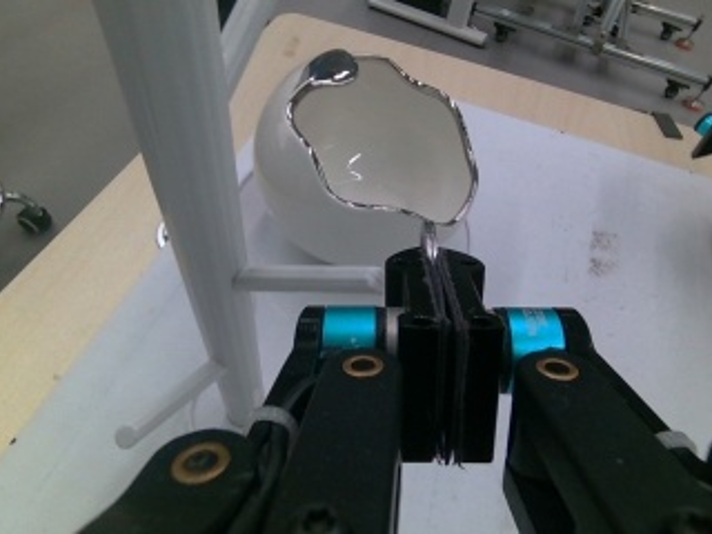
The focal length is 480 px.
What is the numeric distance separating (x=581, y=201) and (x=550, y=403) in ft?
1.234

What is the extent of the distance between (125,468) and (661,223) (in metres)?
0.416

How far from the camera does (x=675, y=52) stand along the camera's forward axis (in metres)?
1.934

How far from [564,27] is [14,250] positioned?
6.446 feet

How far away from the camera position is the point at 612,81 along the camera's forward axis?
176.4 centimetres

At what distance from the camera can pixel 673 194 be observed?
41.2 cm

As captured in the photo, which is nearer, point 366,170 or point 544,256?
point 366,170

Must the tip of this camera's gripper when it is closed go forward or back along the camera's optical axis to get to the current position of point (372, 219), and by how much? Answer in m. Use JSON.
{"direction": "forward", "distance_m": 0.124}

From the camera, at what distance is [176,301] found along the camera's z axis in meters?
0.293

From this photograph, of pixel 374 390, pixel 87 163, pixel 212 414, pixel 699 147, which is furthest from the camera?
pixel 87 163

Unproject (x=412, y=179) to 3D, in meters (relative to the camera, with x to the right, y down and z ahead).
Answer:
(0.038, -0.058, 0.319)

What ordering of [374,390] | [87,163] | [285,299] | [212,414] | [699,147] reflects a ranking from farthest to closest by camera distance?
[87,163] → [699,147] → [285,299] → [212,414] → [374,390]

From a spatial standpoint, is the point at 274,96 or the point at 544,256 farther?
the point at 544,256

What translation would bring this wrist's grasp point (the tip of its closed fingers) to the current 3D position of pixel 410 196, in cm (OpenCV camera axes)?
(2.0, -5.3, 20.3)

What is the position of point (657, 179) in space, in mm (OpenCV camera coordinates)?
(275, -80, 423)

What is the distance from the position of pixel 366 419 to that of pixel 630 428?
0.107 feet

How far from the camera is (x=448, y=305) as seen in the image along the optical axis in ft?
0.292

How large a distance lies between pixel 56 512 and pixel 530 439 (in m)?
0.238

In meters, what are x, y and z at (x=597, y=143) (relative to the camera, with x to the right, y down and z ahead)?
(0.230, -0.118, 0.445)

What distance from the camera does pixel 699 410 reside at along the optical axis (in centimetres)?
28.5

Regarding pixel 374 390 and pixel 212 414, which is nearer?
pixel 374 390

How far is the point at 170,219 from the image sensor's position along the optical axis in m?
0.124

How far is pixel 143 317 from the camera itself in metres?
0.285

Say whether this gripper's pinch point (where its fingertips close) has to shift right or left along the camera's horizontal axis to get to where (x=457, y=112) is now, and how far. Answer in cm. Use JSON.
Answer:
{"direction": "right", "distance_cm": 4.9}

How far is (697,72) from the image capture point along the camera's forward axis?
167.6 cm

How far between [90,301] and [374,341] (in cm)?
27.6

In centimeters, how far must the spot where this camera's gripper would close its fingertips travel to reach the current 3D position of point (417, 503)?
16.8
